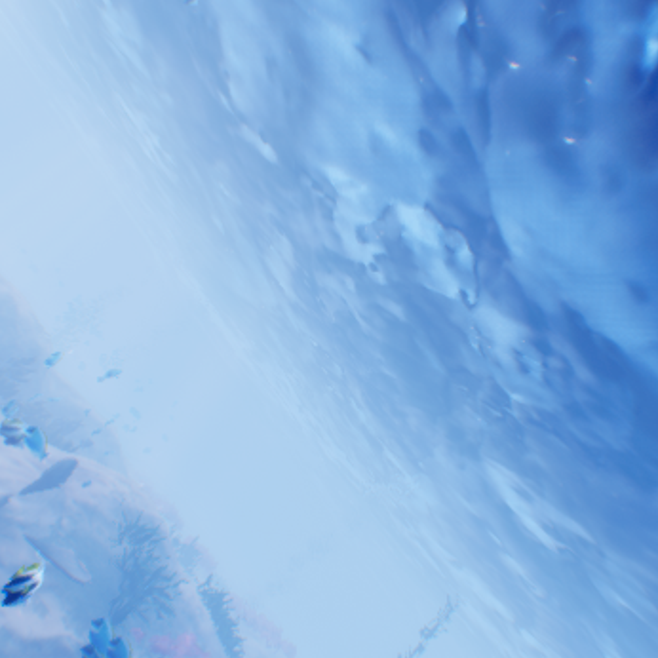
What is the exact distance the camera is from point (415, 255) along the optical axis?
51.3ft

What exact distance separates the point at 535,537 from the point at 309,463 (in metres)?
53.9

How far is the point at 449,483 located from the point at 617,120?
20184 mm

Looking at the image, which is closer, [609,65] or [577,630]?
[609,65]

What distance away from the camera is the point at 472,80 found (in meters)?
10.1

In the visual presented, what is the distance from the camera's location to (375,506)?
48.6 m

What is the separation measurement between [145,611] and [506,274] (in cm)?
1264

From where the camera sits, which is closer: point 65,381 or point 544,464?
point 544,464

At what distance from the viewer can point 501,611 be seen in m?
32.7

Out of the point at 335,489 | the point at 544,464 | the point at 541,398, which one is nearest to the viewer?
the point at 541,398

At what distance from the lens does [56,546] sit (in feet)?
46.5

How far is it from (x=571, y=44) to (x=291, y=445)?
7326 centimetres

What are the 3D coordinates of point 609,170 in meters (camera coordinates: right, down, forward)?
(4.04, -2.27, 8.78)

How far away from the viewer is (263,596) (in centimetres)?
6403

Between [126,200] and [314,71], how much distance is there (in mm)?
56327

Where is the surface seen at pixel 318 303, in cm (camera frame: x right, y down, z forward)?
(-44, -106, 2618)

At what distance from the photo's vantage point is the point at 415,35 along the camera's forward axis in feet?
34.8

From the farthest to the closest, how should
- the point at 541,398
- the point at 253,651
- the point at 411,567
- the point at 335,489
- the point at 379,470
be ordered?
1. the point at 335,489
2. the point at 411,567
3. the point at 379,470
4. the point at 253,651
5. the point at 541,398

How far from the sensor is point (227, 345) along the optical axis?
2731 inches

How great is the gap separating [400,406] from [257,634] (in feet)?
47.3

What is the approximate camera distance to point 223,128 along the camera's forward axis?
74.4ft

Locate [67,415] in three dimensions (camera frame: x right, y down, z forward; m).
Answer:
(-10.54, 3.53, 24.59)

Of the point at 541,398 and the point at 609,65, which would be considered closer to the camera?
the point at 609,65
